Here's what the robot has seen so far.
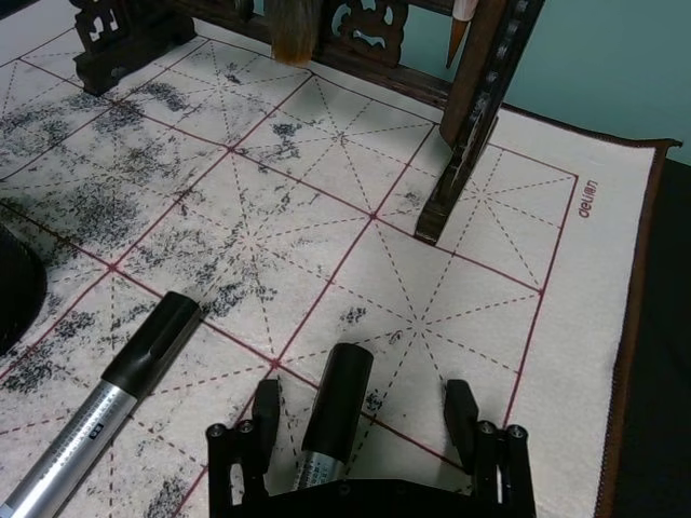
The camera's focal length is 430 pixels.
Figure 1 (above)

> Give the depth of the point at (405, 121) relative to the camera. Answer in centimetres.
29.4
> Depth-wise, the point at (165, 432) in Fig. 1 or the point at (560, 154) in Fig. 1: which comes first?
point at (165, 432) in Fig. 1
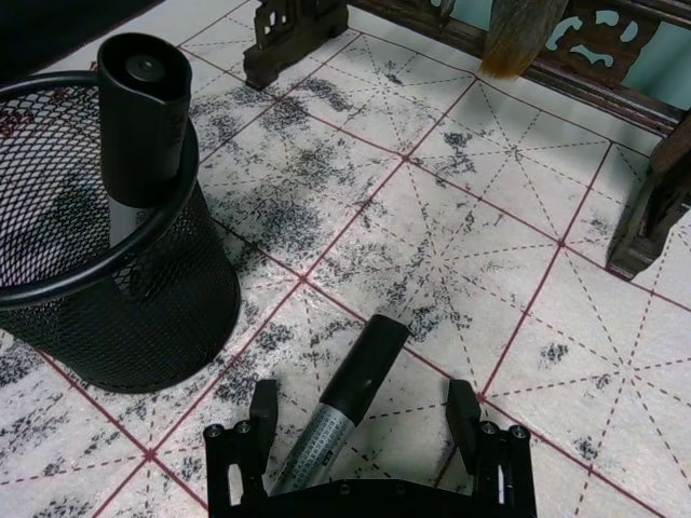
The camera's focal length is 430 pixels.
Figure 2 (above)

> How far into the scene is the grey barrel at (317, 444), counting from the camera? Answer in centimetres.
16.1
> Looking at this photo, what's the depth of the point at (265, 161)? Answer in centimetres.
25.5
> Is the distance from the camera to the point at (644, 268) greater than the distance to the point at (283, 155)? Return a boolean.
False
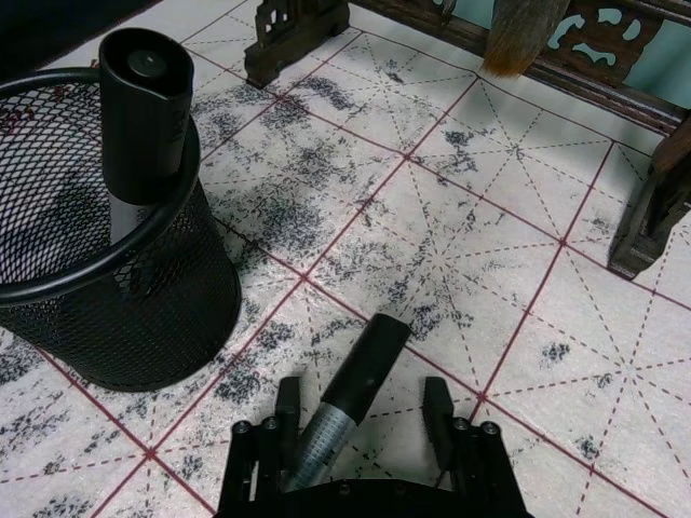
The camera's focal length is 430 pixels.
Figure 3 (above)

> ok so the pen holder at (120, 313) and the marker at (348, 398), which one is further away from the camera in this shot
marker
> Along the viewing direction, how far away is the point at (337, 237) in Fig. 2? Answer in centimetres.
22.7
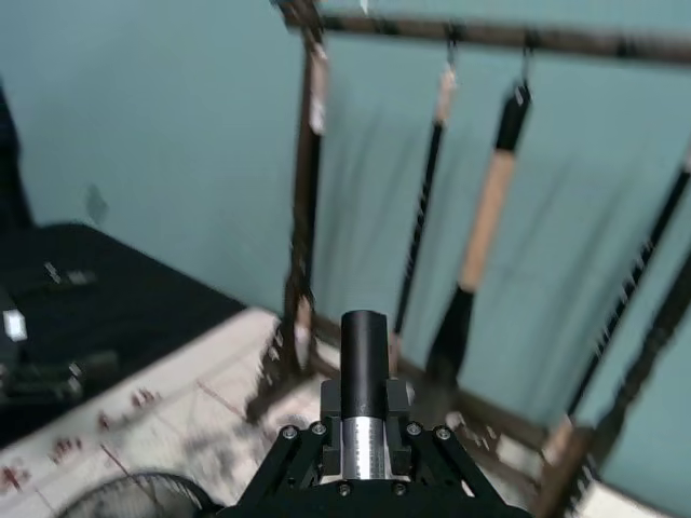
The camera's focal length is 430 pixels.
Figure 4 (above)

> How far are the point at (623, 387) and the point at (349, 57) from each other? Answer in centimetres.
32.7
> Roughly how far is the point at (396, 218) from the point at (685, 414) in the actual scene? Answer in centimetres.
28.9
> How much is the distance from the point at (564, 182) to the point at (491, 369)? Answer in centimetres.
19.2
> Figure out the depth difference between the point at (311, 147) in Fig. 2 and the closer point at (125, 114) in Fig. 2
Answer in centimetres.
17.0
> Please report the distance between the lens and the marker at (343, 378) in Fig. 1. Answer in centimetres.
17.3
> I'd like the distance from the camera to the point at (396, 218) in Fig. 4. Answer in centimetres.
41.6
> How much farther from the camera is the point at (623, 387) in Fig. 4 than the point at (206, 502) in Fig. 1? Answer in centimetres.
4.7
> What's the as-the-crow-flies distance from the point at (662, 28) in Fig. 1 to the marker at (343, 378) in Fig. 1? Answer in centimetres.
27.7
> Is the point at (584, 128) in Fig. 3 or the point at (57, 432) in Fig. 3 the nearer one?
point at (57, 432) in Fig. 3
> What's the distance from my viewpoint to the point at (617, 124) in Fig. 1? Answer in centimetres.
29.8
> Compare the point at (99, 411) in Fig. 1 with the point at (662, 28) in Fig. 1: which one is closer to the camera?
point at (99, 411) in Fig. 1
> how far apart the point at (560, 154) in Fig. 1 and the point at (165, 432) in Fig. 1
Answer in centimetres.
28.3
